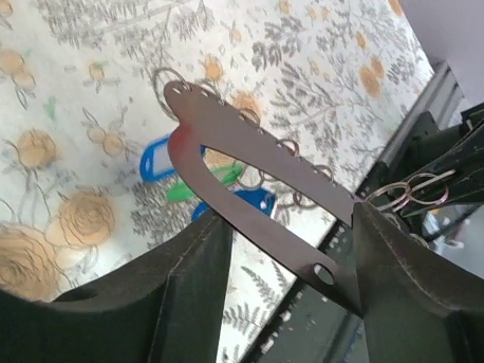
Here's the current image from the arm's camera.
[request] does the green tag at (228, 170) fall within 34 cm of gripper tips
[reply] yes
